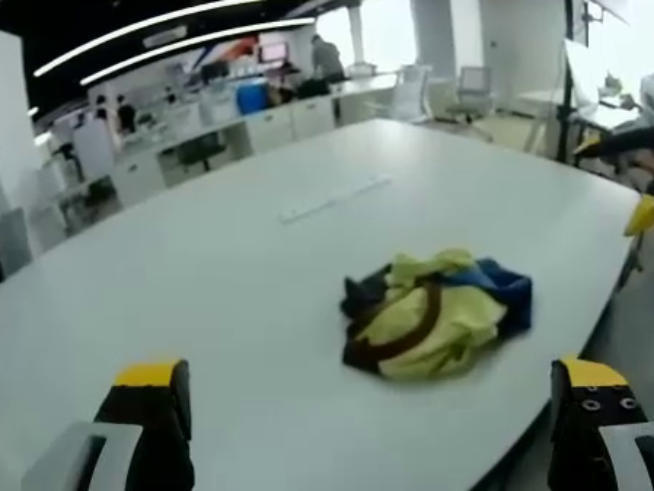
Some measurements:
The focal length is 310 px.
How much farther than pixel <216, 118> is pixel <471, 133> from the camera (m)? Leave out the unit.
1.23
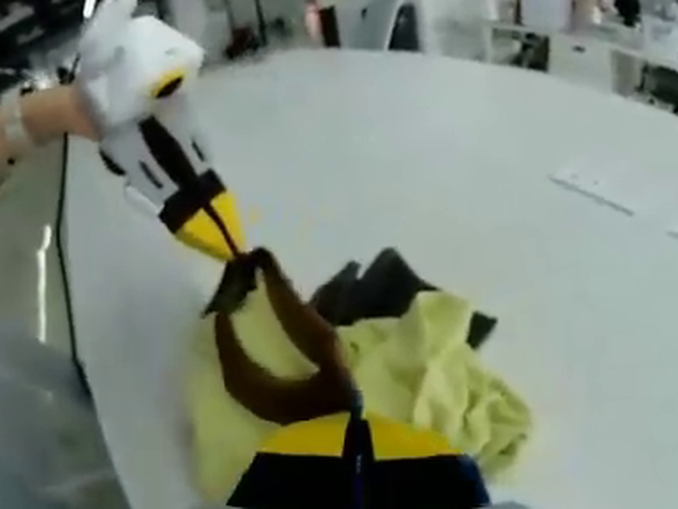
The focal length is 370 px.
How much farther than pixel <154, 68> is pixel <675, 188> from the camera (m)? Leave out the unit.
0.20
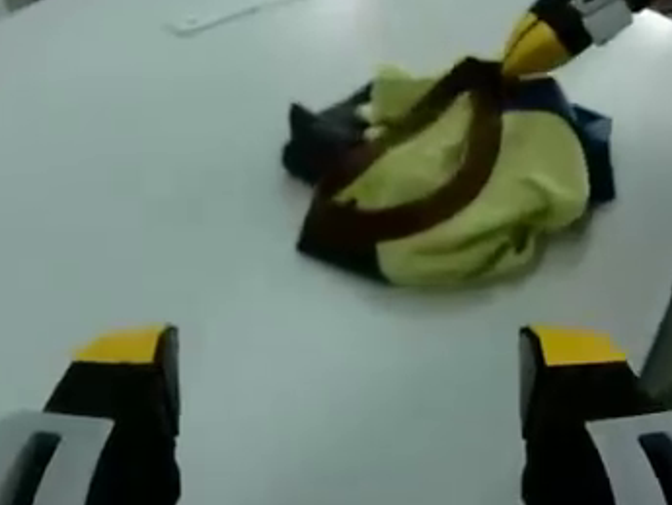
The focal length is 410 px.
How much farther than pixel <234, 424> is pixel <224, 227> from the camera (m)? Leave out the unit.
0.07
